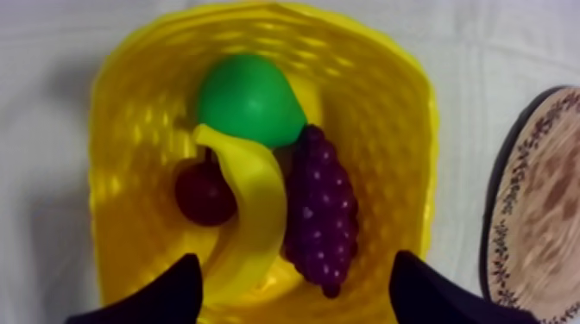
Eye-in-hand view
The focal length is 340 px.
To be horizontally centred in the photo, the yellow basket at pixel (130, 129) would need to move right.
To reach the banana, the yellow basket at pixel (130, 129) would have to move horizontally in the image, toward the right.
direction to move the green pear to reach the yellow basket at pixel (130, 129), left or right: left
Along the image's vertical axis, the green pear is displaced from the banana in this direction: up.
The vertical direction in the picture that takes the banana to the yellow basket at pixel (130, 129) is up.
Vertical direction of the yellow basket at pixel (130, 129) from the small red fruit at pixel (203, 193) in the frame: up
